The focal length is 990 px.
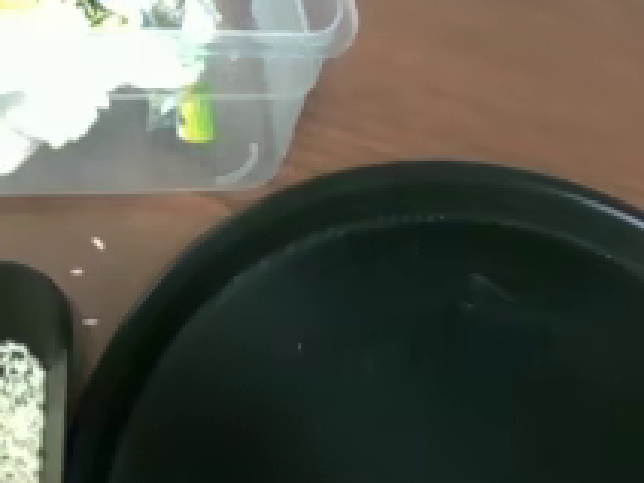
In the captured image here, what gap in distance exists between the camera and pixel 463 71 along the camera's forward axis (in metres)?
0.531

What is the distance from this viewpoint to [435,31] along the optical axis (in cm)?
54.4

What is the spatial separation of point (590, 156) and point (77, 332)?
0.281 m

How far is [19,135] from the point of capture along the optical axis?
0.391 m

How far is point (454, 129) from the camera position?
0.503m

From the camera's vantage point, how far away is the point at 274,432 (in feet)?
1.245

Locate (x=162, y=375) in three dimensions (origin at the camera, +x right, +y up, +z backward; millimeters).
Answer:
(-62, -52, -382)

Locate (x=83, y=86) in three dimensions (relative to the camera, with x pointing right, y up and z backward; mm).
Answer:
(-88, 57, -374)

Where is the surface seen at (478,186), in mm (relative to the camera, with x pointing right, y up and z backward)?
(73, 25, -465)

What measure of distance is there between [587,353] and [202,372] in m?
0.174

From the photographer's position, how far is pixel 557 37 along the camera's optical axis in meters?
0.565

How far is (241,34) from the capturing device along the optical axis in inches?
14.31

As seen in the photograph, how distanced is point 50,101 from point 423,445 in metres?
0.197

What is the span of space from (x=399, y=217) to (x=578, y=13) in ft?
0.680

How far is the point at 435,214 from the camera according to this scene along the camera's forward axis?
1.518ft

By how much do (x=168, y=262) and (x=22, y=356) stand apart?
0.075 metres

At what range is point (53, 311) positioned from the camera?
370 millimetres
